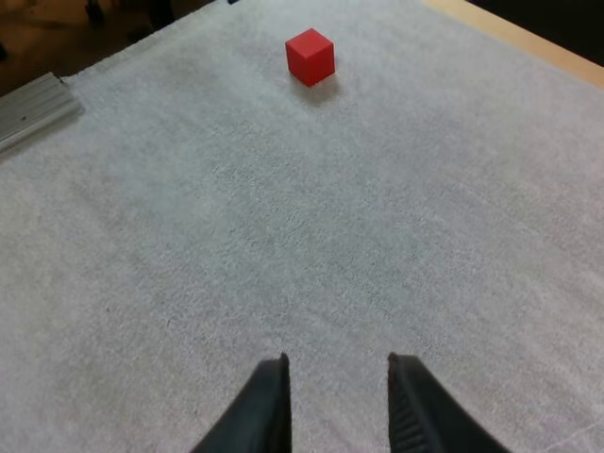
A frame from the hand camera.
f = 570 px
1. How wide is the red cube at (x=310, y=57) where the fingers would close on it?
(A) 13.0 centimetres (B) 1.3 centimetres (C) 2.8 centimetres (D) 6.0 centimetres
D
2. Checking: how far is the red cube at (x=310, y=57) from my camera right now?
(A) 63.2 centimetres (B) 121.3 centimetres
A
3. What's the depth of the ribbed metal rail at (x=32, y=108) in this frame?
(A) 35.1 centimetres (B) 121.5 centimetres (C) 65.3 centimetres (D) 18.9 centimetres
C
